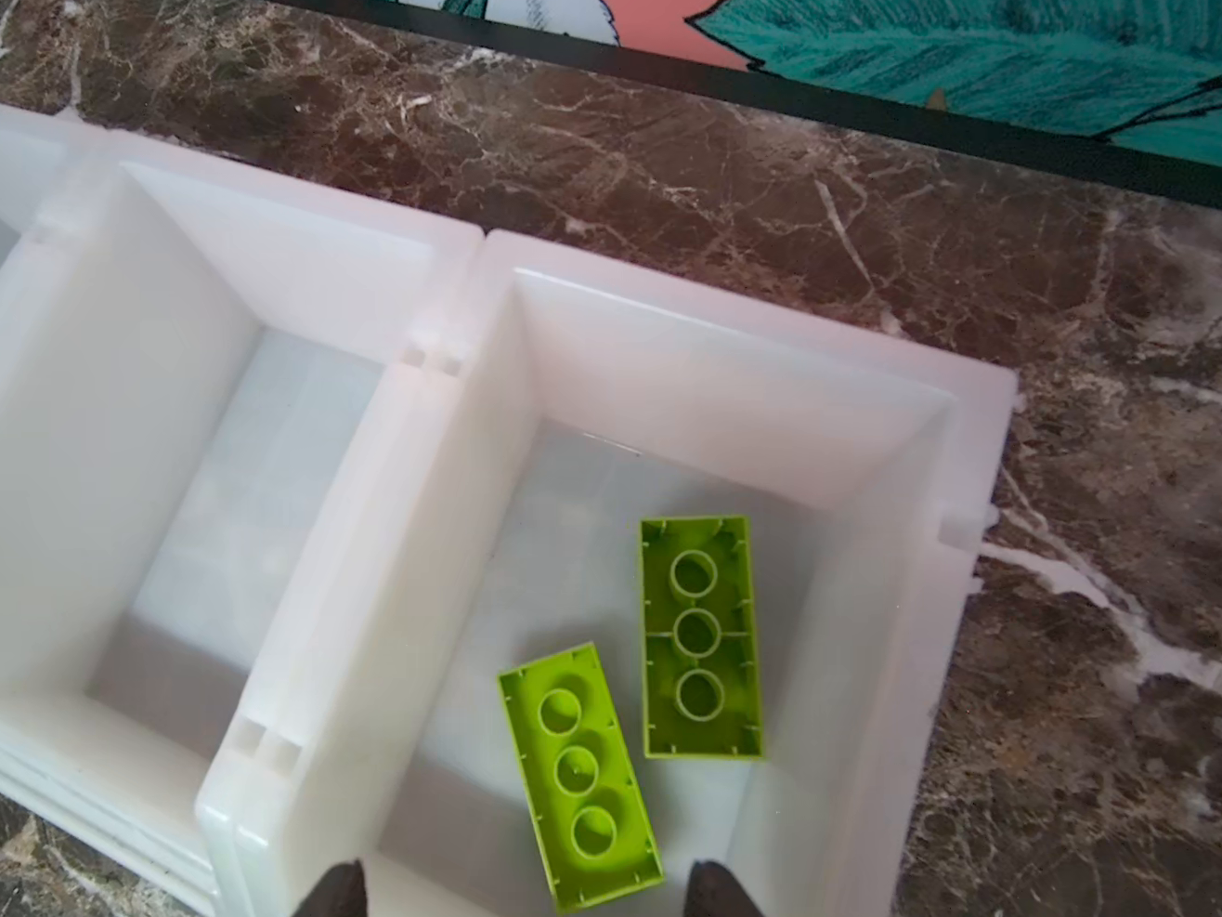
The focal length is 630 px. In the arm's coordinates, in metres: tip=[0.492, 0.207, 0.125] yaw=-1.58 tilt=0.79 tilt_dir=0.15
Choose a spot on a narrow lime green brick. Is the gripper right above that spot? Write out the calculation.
Narrow lime green brick: pixel (591, 823)
Spot straight below the gripper: (562, 831)
Offset right in the image ≈ 0.008 m
Offset up in the image ≈ 0.002 m
Image right, in the arm's axes = (cos(yaw), sin(yaw)) = (cos(-1.58), sin(-1.58)) = (-0.009, -1.000)
Image up, in the arm's axes = (-sin(yaw), cos(yaw)) = (1.000, -0.009)
Move = offset right × image right + offset up × image up = 0.008 × (-0.009, -1.000) + 0.002 × (1.000, -0.009) = (0.002, -0.008) m
Goal = tip + move = (0.492, 0.207) + (0.002, -0.008) = (0.494, 0.199) m
Distance to move = √(0.002² + (-0.008)²) = 0.008 m
Lined up (within 0.02 m)? 0.008 < 0.02, so yes
